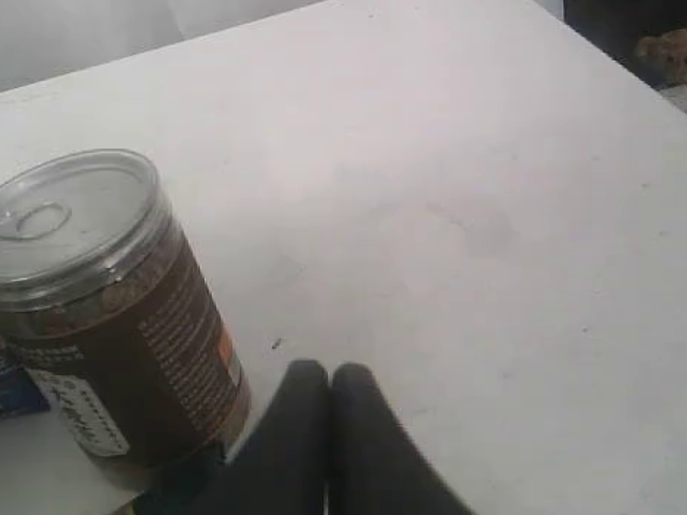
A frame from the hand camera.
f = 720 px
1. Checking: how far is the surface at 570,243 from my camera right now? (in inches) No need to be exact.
14 inches.
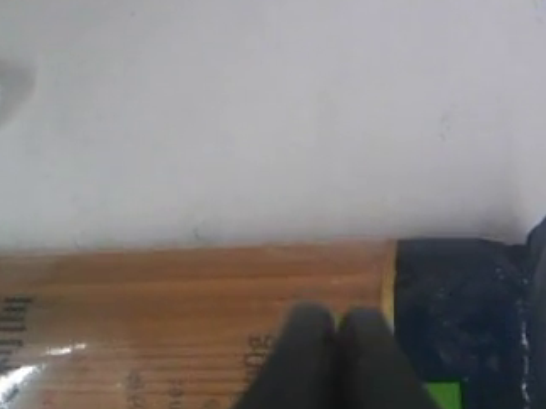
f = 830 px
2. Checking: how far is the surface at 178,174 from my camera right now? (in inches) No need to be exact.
9 inches.
